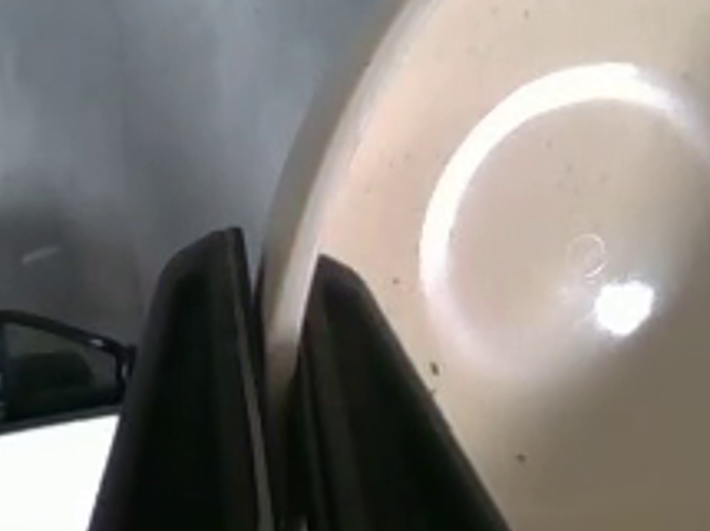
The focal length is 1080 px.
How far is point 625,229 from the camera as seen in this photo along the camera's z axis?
0.589ft

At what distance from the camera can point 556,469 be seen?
0.178 metres

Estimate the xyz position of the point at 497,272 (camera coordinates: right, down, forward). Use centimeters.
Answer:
(2.1, 0.1, 17.4)

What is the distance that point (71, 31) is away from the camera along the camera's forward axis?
73.5 centimetres

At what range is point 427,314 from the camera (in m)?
0.169

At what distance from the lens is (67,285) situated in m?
0.753

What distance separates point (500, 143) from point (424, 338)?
3.1cm

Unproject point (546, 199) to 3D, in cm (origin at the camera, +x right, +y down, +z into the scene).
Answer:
(2.9, -1.0, 17.3)

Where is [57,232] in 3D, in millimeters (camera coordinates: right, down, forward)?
(-211, -23, 744)

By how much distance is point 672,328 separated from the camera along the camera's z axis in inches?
7.25

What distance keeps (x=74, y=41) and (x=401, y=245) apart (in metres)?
0.629

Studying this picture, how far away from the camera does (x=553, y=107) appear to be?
0.552 feet

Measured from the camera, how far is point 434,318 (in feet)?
0.555

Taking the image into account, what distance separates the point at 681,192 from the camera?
181 mm

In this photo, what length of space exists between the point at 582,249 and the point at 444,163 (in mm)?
31
